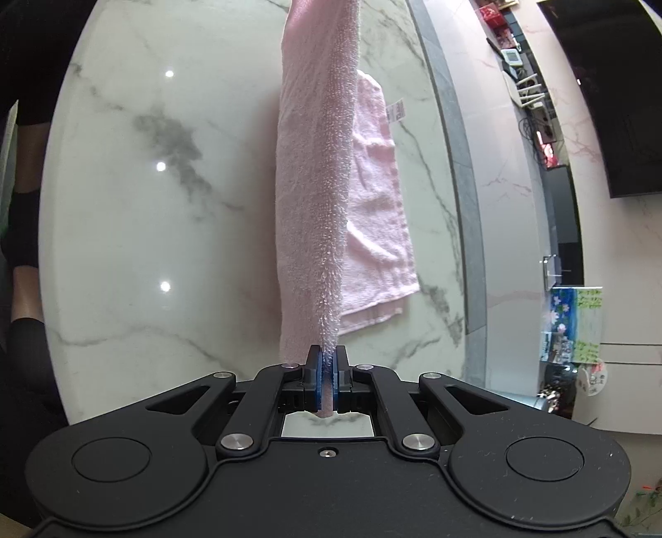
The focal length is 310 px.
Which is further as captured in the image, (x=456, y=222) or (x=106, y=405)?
(x=456, y=222)

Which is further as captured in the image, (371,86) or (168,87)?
(371,86)

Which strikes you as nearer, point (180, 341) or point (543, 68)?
point (180, 341)

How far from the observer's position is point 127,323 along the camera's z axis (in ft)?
0.698

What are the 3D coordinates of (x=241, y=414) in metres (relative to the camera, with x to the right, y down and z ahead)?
(-0.021, 0.032, 0.067)

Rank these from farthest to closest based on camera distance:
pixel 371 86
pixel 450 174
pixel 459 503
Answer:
1. pixel 450 174
2. pixel 371 86
3. pixel 459 503

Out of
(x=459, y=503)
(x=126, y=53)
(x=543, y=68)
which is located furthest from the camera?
(x=543, y=68)

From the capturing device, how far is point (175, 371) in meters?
0.236

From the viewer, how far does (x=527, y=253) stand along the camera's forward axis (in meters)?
1.199

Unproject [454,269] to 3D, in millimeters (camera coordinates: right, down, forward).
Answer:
(210, -17, 493)

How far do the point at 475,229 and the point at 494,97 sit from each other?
68.6 centimetres

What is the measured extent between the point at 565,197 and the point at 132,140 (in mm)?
1733

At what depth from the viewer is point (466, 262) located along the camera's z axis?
128.0 cm

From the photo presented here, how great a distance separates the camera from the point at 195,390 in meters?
0.080

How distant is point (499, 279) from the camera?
1326mm

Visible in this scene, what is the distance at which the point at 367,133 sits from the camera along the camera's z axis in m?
0.363

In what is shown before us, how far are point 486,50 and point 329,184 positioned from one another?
172.6 centimetres

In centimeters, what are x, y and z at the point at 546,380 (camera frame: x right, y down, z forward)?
(108.8, 51.0, 122.0)

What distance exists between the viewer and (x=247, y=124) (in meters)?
0.274

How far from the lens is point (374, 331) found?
37.6 cm

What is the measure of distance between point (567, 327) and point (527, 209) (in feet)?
2.067

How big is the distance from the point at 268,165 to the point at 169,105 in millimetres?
120

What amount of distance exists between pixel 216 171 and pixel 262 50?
17.2 centimetres
